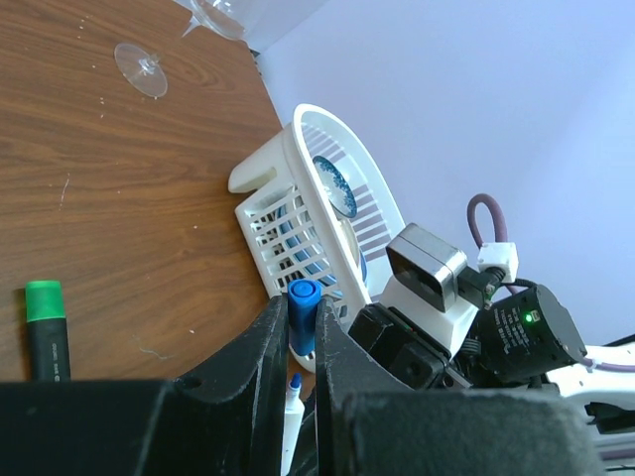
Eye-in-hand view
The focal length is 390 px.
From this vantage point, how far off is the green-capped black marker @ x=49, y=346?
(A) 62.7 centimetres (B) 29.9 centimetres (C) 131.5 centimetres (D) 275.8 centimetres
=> B
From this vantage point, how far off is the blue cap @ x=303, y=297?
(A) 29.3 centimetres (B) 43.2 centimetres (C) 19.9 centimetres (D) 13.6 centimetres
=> D
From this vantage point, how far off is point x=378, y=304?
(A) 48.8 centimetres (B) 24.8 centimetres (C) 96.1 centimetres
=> B
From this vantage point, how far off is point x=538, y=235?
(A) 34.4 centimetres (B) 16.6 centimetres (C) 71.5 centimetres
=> C
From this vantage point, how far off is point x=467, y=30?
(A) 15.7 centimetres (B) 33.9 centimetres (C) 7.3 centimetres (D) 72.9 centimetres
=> D
